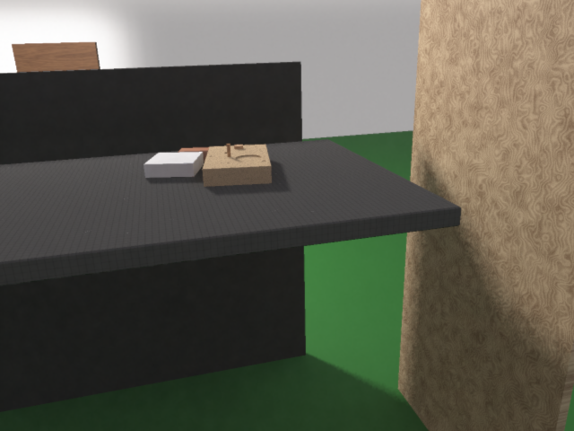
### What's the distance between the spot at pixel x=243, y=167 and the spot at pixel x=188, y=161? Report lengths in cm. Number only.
13.4

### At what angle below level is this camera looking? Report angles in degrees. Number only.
19

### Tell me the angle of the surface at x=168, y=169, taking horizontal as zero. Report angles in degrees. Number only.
90

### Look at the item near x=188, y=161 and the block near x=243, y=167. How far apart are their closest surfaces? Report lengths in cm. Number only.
1.2

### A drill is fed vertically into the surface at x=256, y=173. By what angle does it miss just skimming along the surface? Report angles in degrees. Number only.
0

